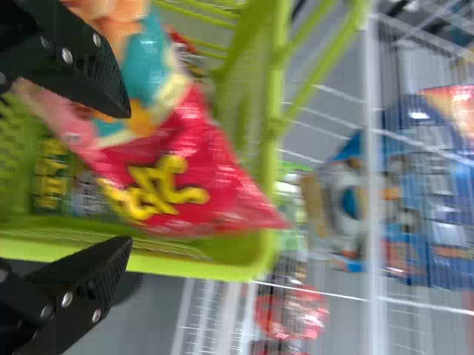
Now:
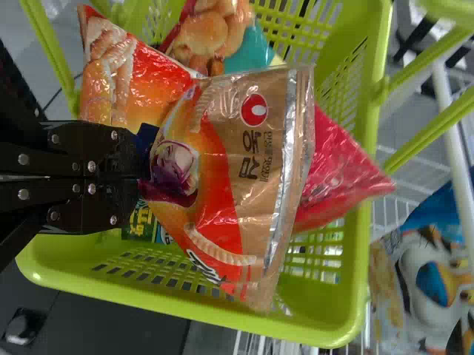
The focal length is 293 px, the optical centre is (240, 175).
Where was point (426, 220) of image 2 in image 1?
[353, 151]
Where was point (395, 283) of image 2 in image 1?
[323, 205]
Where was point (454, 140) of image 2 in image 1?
[372, 79]
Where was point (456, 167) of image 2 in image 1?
[370, 102]
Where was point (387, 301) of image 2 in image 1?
[317, 220]
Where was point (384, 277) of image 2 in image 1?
[317, 201]
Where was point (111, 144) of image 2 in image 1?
moved
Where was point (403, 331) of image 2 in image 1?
[326, 241]
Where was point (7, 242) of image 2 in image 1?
on the gripper
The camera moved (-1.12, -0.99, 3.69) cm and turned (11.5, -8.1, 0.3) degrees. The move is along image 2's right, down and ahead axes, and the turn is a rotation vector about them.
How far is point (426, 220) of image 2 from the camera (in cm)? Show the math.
Match in image 1: (353, 151)
Lens distortion: small
Corrected for the turn = (353, 151) rotated by (-11.5, 8.1, -0.3) degrees = (404, 210)
Shift in x = 404 - 426 = -22 px
Pixels from centre = 404 - 240 = 164 px
Depth = (focal length × move right - pixels from centre × move ahead) / shift = (293 × (-1.12) - 164 × 3.69) / (-22) = (-328.16 - 605.16) / (-22) = -933.32 / (-22) = 42.4 cm
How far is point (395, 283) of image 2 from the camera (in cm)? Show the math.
Match in image 1: (323, 205)
Lens distortion: small
Corrected for the turn = (323, 205) rotated by (-11.5, 8.1, -0.3) degrees = (375, 269)
Shift in x = 375 - 395 = -20 px
Pixels from centre = 375 - 240 = 135 px
Depth = (focal length × move right - pixels from centre × move ahead) / shift = (293 × (-1.12) - 135 × 3.69) / (-20) = (-328.16 - 498.15) / (-20) = -826.31 / (-20) = 41.3 cm
